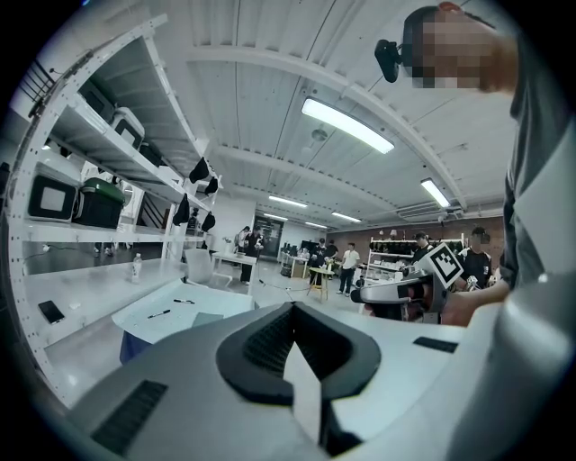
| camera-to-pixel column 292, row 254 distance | 4.94 meters |
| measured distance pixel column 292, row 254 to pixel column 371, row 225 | 3.11 meters |
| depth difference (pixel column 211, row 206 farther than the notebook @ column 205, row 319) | 1.21 meters |
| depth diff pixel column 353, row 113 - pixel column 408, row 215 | -1.94 meters |
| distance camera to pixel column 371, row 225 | 4.61 meters |
